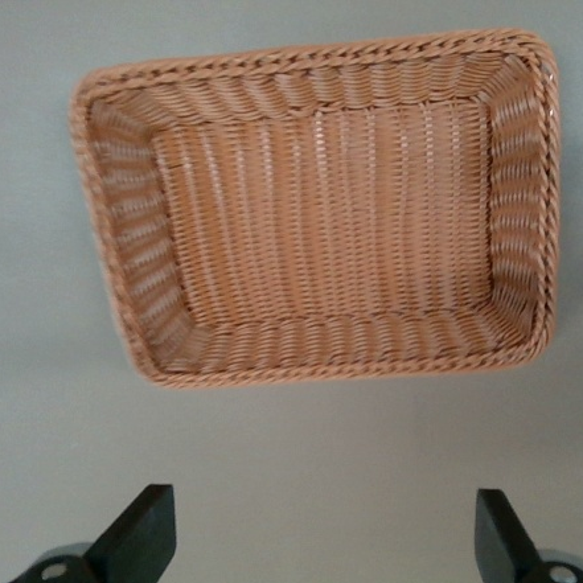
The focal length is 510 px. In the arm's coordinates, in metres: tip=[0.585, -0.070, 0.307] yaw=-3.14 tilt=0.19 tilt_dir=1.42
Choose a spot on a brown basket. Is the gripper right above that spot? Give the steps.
Brown basket: at (315, 212)
Going straight down, the gripper lands at: (356, 298)
Gap right in the image ≈ -0.033 m
Gap up in the image ≈ 0.076 m
Image right, in the arm's axes = (cos(yaw), sin(yaw)) = (cos(-3.14), sin(-3.14)) = (-1.000, -0.002)
Image up, in the arm's axes = (-sin(yaw), cos(yaw)) = (0.002, -1.000)
Move = gap right * image right + gap up * image up = -0.033 * (-1.000, -0.002) + 0.076 * (0.002, -1.000) = (0.033, -0.076) m
Goal = tip + move = (0.585, -0.070) + (0.033, -0.076) = (0.618, -0.146) m
Distance to move = sqrt(0.033^2 + (-0.076)^2) = 0.083 m
Lined up (within 0.02 m)? 0.083 >= 0.02, so no
